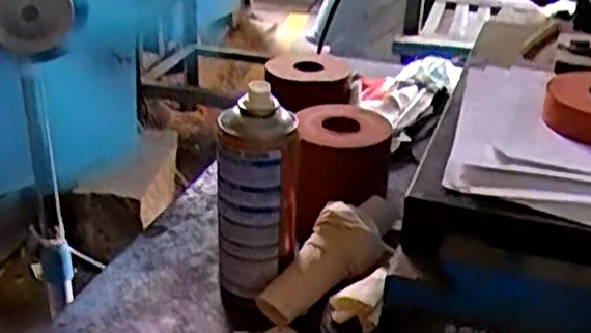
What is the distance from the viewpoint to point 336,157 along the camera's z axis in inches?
26.00

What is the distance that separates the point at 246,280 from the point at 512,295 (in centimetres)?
24.4

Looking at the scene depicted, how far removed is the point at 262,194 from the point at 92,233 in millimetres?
1204

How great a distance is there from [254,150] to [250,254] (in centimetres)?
9.8

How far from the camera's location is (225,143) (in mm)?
574

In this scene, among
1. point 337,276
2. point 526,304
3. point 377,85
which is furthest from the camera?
point 377,85

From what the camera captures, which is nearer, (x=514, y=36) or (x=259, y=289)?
(x=259, y=289)

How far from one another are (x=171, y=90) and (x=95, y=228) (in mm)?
815

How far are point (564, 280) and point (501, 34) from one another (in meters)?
0.413

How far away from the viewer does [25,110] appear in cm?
112.0

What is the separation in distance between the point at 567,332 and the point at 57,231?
0.832 m

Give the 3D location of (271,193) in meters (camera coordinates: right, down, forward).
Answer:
(-0.019, 0.021, 0.585)

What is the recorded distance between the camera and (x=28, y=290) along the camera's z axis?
1.629 m

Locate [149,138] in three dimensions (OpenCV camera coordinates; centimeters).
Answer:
(-33.8, -6.5, 174.7)

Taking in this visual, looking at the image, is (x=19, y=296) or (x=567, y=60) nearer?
(x=567, y=60)

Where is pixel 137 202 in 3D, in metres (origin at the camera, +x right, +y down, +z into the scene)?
(-0.369, 0.085, 1.760)

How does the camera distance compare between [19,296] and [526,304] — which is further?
[19,296]

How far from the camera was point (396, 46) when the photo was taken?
5.979ft

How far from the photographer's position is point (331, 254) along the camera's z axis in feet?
2.026

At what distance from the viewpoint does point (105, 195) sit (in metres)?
1.677

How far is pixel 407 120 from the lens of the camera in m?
0.965

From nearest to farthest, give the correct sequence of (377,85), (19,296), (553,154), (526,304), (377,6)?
(526,304)
(553,154)
(377,85)
(19,296)
(377,6)

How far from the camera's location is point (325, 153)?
2.094 feet
